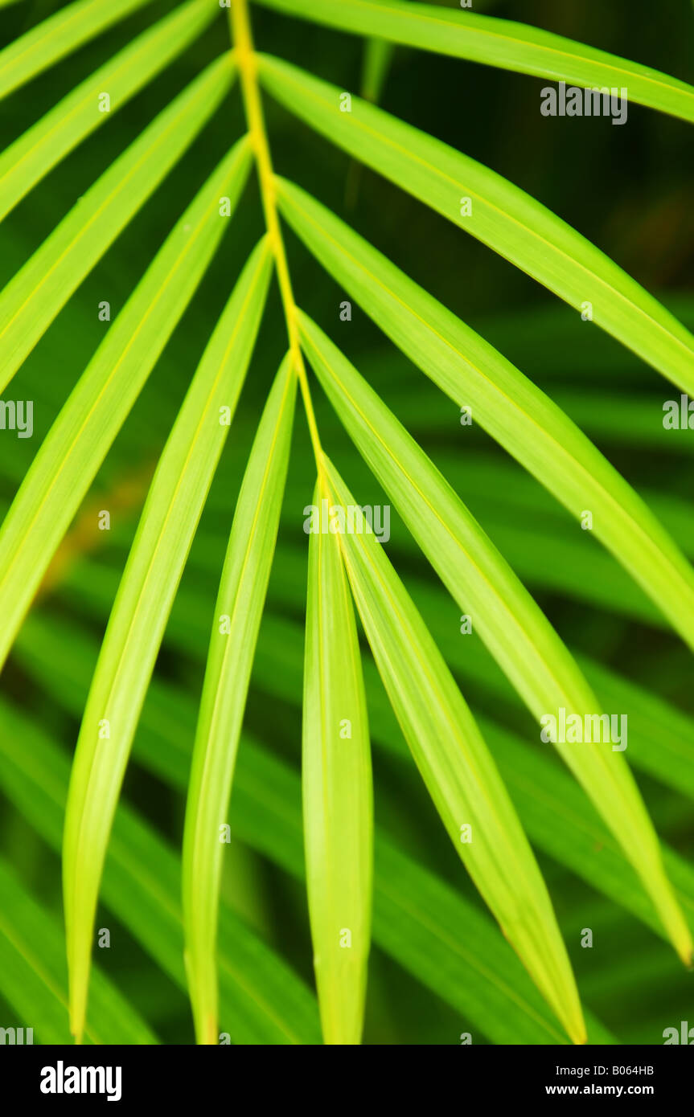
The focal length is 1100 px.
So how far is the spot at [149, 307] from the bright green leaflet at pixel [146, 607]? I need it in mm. 109 millimeters
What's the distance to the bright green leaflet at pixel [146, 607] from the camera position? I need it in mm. 334 millimeters
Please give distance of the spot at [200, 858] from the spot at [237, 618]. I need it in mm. 71 millimeters
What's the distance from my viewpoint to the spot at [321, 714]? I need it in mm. 328 millimeters
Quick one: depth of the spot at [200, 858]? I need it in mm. 317 millimeters
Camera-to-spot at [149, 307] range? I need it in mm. 375 millimeters
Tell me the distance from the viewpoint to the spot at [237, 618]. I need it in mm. 335 millimeters
